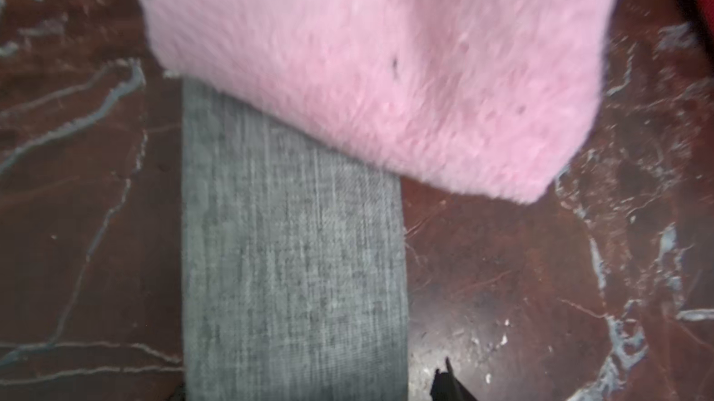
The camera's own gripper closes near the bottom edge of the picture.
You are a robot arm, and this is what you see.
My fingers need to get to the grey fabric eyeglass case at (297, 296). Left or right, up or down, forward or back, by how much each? left: 5 millimetres / up: 38 millimetres / back: 6 millimetres
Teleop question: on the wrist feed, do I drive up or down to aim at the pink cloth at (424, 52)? up
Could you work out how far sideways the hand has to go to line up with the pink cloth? right: 23 millimetres
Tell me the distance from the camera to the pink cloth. approx. 68 millimetres
